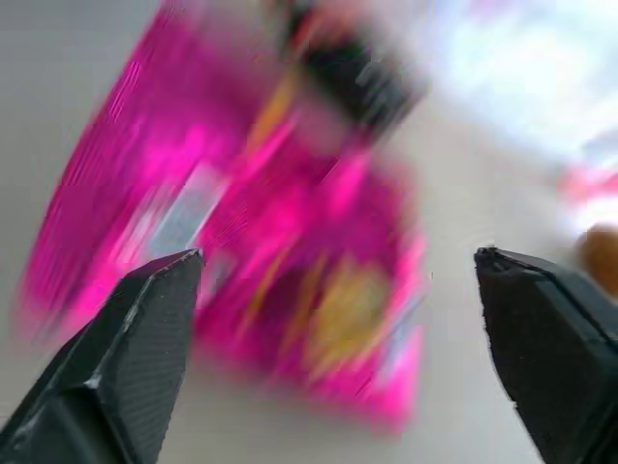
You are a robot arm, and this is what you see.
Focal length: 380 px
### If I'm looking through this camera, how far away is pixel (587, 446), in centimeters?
6.1 cm

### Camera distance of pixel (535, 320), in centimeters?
7.1 cm

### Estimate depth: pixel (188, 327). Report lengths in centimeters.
9.1 cm

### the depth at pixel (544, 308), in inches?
2.7 in

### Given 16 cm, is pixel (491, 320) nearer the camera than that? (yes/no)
Yes

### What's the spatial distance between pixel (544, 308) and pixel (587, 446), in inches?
0.9 in

